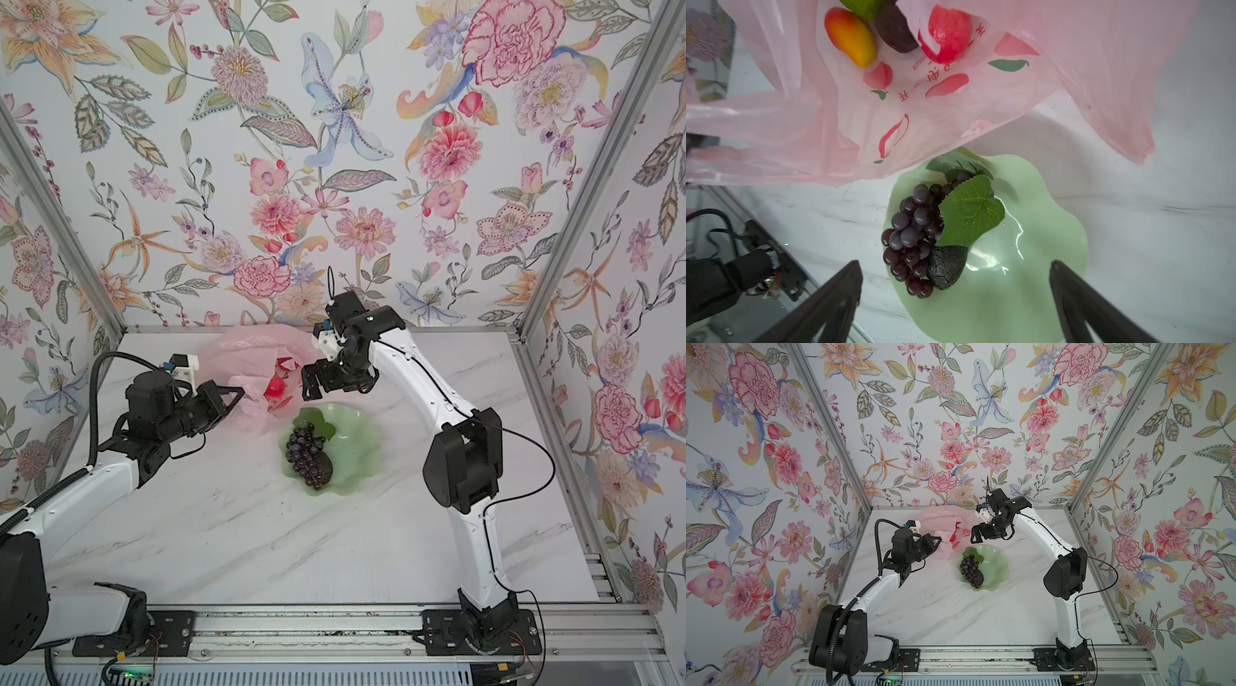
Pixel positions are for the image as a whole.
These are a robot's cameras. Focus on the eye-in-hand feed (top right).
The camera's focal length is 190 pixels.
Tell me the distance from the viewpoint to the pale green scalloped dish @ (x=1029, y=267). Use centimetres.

around 24.7 centimetres

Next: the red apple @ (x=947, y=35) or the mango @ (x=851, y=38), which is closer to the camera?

the red apple

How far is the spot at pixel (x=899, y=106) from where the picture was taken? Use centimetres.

around 28.6 centimetres

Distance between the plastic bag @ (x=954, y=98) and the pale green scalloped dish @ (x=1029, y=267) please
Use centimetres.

around 22.9 centimetres

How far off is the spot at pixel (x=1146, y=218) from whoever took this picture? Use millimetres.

around 203 millimetres

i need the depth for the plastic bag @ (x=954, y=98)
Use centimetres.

around 25.7 centimetres

